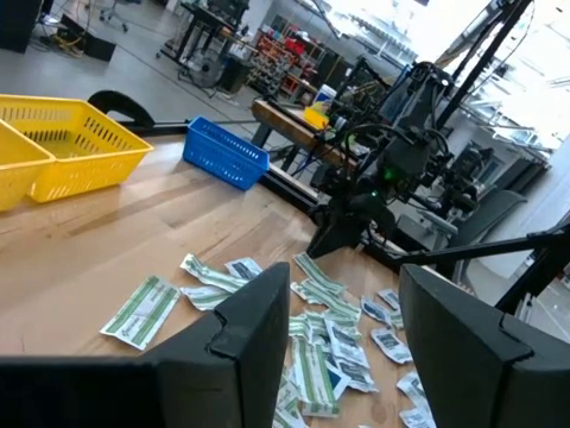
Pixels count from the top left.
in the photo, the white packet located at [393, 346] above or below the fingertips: below
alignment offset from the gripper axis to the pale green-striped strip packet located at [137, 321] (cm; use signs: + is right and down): (-14.9, +12.7)
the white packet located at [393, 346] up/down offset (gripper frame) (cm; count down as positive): +27.0
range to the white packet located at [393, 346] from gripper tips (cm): 42.5
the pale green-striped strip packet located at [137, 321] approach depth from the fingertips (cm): 16.3
